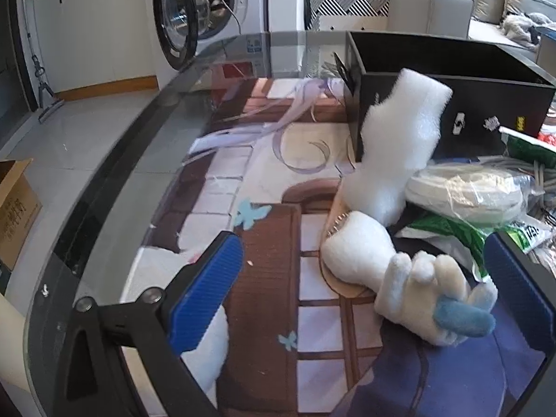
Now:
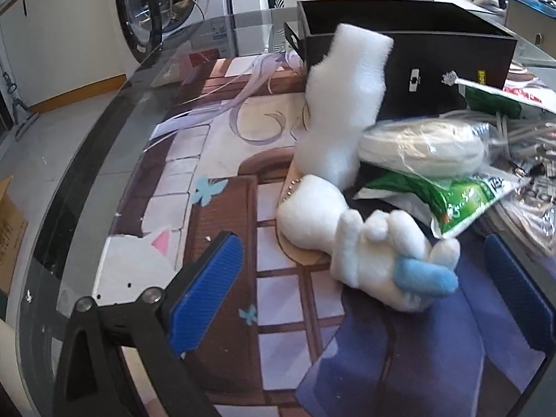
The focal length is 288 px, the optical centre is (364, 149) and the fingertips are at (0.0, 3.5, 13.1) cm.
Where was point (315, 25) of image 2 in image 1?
[367, 61]
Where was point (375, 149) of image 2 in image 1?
[423, 192]
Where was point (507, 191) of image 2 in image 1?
[541, 240]
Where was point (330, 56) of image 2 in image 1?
[390, 99]
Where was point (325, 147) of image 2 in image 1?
[375, 186]
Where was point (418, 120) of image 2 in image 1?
[462, 165]
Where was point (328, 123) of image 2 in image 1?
[381, 164]
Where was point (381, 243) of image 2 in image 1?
[427, 285]
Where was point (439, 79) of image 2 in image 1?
[482, 124]
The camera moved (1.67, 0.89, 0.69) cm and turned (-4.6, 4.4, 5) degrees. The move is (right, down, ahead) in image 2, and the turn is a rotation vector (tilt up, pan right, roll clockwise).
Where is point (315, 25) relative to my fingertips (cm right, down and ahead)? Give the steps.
Match in image 1: (367, 61)
Lens distortion: too large to triangulate
Depth ≈ 27.1 cm
Right of the camera ≈ -5.0 cm
Down from the camera ≈ -12.7 cm
Offset = (right, down, depth) - fingertips = (-5.0, -12.7, 27.1) - (0.0, 3.5, 13.1) = (-5.0, -16.2, 14.0) cm
Between the fingers? no
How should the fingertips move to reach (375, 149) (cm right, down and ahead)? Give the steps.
Match in image 1: (423, 192)
Lens distortion: too large to triangulate
Depth ≈ 14.7 cm
Right of the camera = (x - centre x) * depth / focal length = (375 - 364) * 14.7 / 288 = 0.6 cm
Down from the camera = (y - centre y) * depth / focal length = (149 - 149) * 14.7 / 288 = 0.0 cm
Offset = (right, down, depth) - fingertips = (0.6, 0.0, 14.7) - (0.0, 3.5, 13.1) = (0.6, -3.5, 1.6) cm
Between the fingers? no
